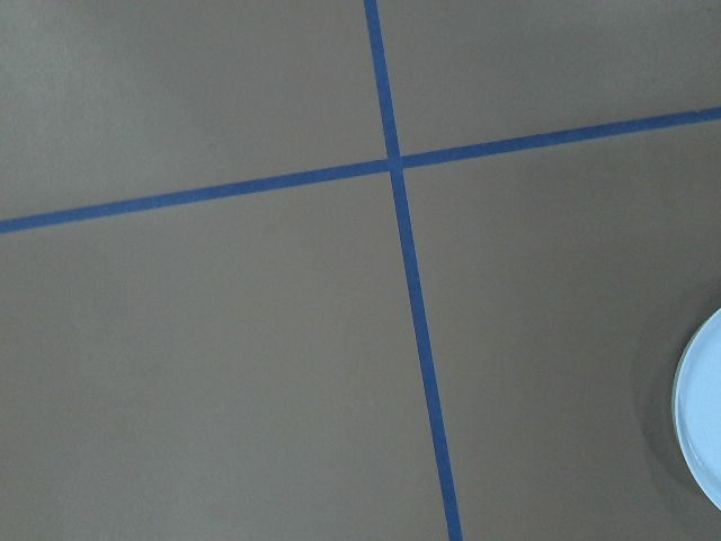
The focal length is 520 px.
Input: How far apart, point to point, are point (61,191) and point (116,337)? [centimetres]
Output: roughly 12.2cm
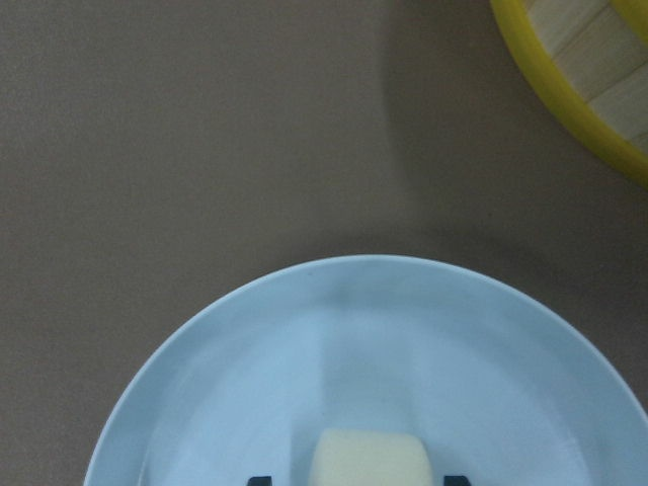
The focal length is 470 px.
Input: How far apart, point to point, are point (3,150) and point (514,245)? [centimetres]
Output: roughly 19.0cm
